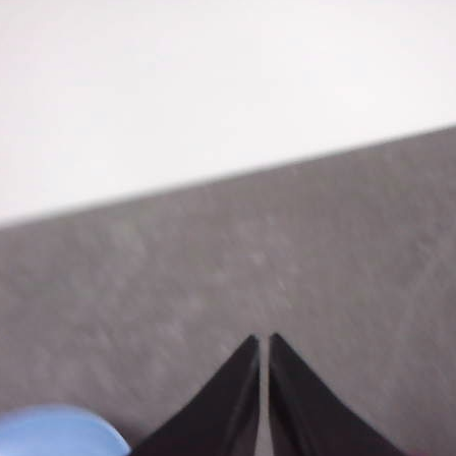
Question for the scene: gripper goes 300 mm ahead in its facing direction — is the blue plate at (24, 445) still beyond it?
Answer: Nope
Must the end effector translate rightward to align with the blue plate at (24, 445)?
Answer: Nope
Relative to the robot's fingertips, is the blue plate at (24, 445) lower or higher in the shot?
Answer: Lower
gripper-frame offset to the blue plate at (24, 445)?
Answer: 165 mm left, 177 mm down, 143 mm forward
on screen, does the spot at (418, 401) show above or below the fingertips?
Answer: Below
